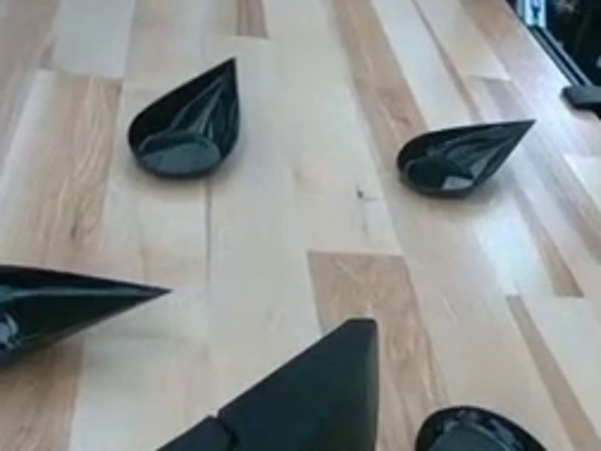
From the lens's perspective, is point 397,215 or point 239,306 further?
point 397,215

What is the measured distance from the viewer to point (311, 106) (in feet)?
1.549

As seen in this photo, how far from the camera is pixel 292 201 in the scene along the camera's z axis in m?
0.389

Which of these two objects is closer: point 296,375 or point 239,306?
point 296,375

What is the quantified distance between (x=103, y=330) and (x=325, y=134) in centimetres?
19.1

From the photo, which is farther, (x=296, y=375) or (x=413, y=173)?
(x=413, y=173)

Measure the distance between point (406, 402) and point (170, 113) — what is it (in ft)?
0.651

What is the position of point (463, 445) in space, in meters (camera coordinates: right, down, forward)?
(0.058, 0.078, 0.269)

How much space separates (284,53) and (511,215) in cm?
20.1

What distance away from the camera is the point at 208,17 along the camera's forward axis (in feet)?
1.807

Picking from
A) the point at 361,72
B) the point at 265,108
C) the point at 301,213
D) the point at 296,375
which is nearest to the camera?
the point at 296,375

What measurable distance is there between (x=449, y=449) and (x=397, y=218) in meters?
0.149

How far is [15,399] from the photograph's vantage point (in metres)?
0.274

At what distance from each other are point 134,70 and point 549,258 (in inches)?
10.27

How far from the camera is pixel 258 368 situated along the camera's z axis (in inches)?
11.74

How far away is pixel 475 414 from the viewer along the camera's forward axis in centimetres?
28.1

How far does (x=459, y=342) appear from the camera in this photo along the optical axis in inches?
12.71

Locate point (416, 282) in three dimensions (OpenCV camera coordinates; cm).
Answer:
(5.4, 2.6, 35.2)

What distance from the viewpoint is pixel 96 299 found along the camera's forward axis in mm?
285

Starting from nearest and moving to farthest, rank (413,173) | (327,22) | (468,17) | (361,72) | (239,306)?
1. (239,306)
2. (413,173)
3. (361,72)
4. (327,22)
5. (468,17)

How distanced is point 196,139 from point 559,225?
0.196 metres

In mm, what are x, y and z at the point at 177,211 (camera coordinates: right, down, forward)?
(-54, -7, 368)

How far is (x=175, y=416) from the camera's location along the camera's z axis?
0.903 ft
